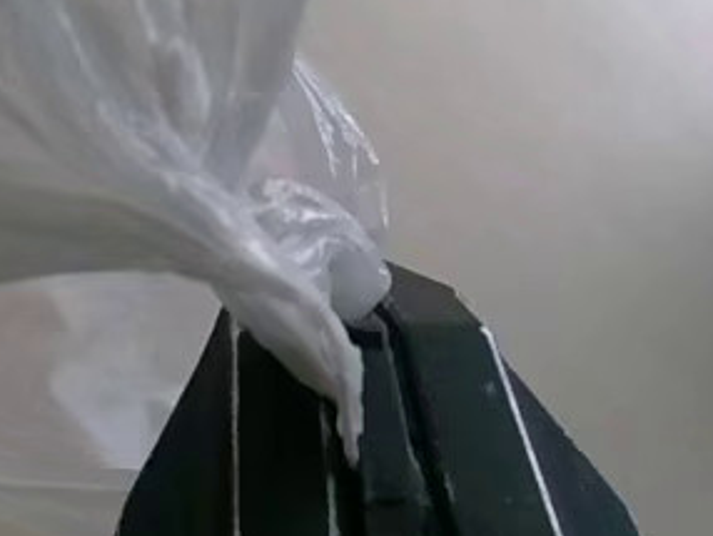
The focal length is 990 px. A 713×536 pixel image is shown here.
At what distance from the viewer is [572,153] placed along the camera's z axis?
0.266 meters

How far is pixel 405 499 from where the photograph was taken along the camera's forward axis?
0.064 metres

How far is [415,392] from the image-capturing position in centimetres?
7.0

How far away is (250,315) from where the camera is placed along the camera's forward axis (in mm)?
69

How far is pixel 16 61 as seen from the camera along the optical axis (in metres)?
0.072

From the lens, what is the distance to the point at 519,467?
0.217ft

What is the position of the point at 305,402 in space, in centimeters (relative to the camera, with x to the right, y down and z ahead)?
(-0.4, 0.9, 6.8)

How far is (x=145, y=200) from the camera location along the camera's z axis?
6.9 centimetres

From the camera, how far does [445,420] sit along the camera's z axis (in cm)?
6.7

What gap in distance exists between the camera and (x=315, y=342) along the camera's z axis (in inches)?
2.69
